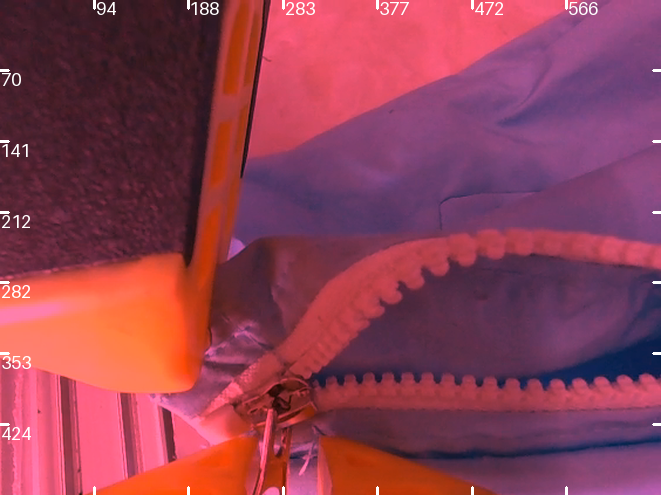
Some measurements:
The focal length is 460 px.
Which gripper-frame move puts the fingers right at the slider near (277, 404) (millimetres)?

Left: 2 mm, up: 11 mm, forward: 3 mm.

